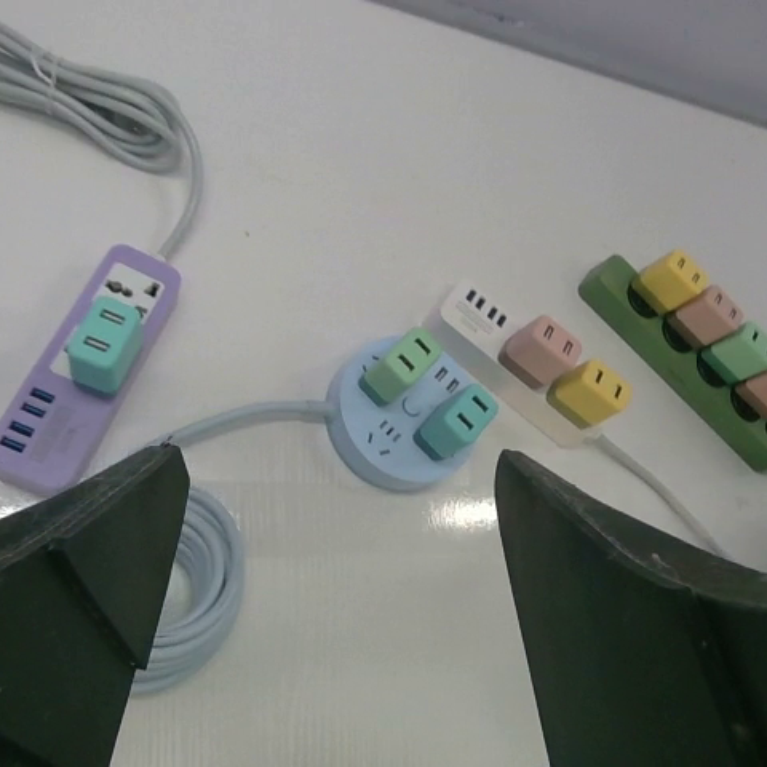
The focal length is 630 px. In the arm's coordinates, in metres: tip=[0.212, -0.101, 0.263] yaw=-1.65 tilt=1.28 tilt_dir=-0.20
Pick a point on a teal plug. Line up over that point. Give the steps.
Teal plug: pixel (104, 350)
Spot straight below the gripper: (205, 555)
Error right in the picture ≈ -0.067 m
Error up in the picture ≈ 0.095 m
Picture right, in the arm's axes = (cos(yaw), sin(yaw)) = (cos(-1.65), sin(-1.65)) = (-0.079, -0.997)
Picture up, in the arm's axes = (-sin(yaw), cos(yaw)) = (0.997, -0.079)
Move = error right × picture right + error up × picture up = -0.067 × (-0.079, -0.997) + 0.095 × (0.997, -0.079) = (0.100, 0.059) m
Goal = tip + move = (0.212, -0.101) + (0.100, 0.059) = (0.312, -0.042) m
Length of the move = √(0.100² + 0.059²) = 0.116 m
Lined up already (within 0.02 m)? 0.116 ≥ 0.02, so no
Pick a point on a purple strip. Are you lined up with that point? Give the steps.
Purple strip: pixel (40, 437)
Spot straight below the gripper: (205, 555)
Error right in the picture ≈ -0.095 m
Error up in the picture ≈ 0.059 m
Picture right, in the arm's axes = (cos(yaw), sin(yaw)) = (cos(-1.65), sin(-1.65)) = (-0.079, -0.997)
Picture up, in the arm's axes = (-sin(yaw), cos(yaw)) = (0.997, -0.079)
Move = error right × picture right + error up × picture up = -0.095 × (-0.079, -0.997) + 0.059 × (0.997, -0.079) = (0.066, 0.090) m
Goal = tip + move = (0.212, -0.101) + (0.066, 0.090) = (0.278, -0.011) m
Length of the move = √(0.066² + 0.090²) = 0.112 m
Lined up (within 0.02 m)? 0.112 ≥ 0.02, so no
